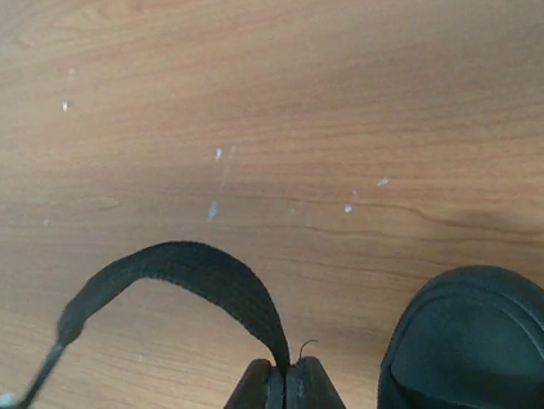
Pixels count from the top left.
(1) Would you say pixel (253, 404) lies more than 10 centimetres from where the camera is?
A. Yes B. No
Solution: B. No
(2) Which is closer to where the photo was taken from, pixel (108, 107) or pixel (36, 16)?
A. pixel (36, 16) B. pixel (108, 107)
Solution: B. pixel (108, 107)
(3) depth check: pixel (203, 335) vs pixel (513, 259), which is farther
A. pixel (203, 335) B. pixel (513, 259)
Solution: A. pixel (203, 335)
(4) the depth at pixel (383, 367)?
A. 21.6 centimetres B. 35.9 centimetres
Solution: A. 21.6 centimetres
